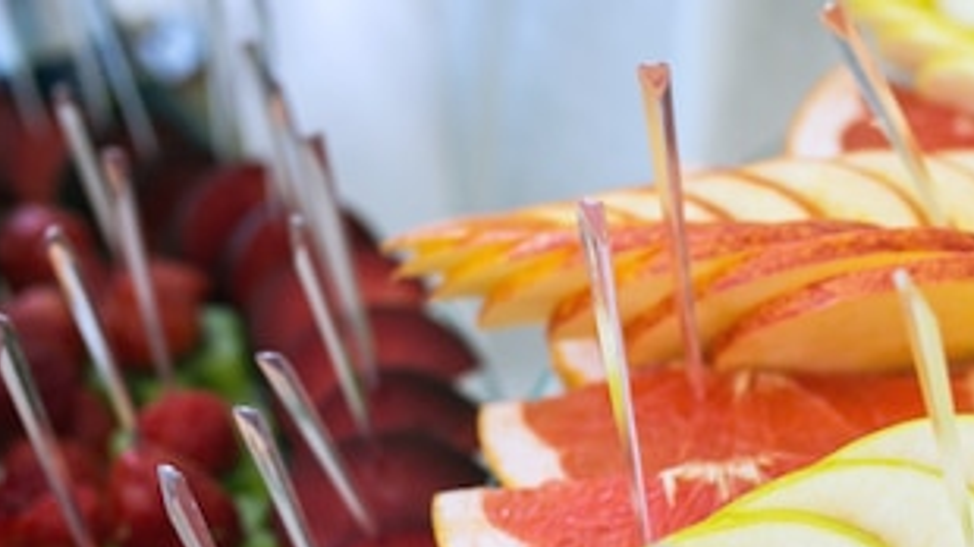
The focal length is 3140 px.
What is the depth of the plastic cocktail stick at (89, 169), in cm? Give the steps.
Opposite edges: (55, 84), (118, 249)
Physical size ≈ 3.6 cm
Apparent size = sqrt((118 - 55)^2 + (249 - 84)^2) = 177 px
Distance from the camera = focal length * physical size / apparent size = 3140 * 3.6 / 177 = 63.9 cm
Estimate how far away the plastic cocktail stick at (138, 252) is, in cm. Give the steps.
Opposite edges: (109, 145), (162, 380)
Physical size ≈ 4.8 cm
Apparent size = sqrt((162 - 109)^2 + (380 - 145)^2) = 241 px
Distance from the camera = focal length * physical size / apparent size = 3140 * 4.8 / 241 = 62.5 cm
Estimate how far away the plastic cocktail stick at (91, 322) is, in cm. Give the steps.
Opposite edges: (49, 226), (136, 442)
Physical size ≈ 4.3 cm
Apparent size = sqrt((136 - 49)^2 + (442 - 226)^2) = 233 px
Distance from the camera = focal length * physical size / apparent size = 3140 * 4.3 / 233 = 57.9 cm
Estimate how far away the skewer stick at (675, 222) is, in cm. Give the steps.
Opposite edges: (654, 62), (691, 381)
Physical size ≈ 5.4 cm
Apparent size = sqrt((691 - 654)^2 + (381 - 62)^2) = 321 px
Distance from the camera = focal length * physical size / apparent size = 3140 * 5.4 / 321 = 52.8 cm
